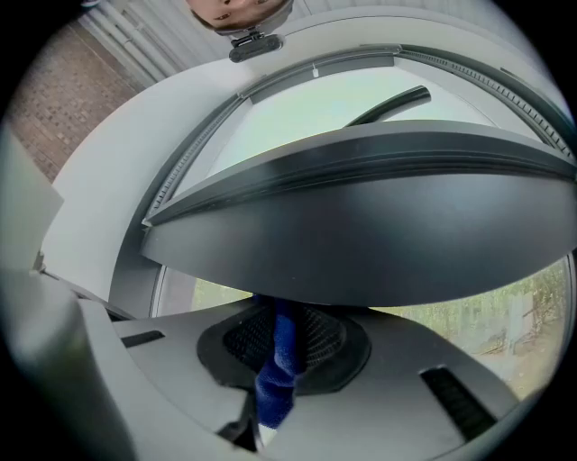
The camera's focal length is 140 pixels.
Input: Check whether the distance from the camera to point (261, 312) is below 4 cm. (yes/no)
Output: No
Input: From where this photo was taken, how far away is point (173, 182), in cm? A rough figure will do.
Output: About 30 cm from the camera.
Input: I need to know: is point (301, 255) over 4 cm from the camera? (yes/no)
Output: Yes
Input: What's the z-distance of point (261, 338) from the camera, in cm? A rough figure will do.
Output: It's roughly 6 cm from the lens.
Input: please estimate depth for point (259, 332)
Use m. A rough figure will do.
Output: 0.06 m from the camera.
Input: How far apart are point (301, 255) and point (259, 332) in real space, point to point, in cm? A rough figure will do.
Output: I get 5 cm.
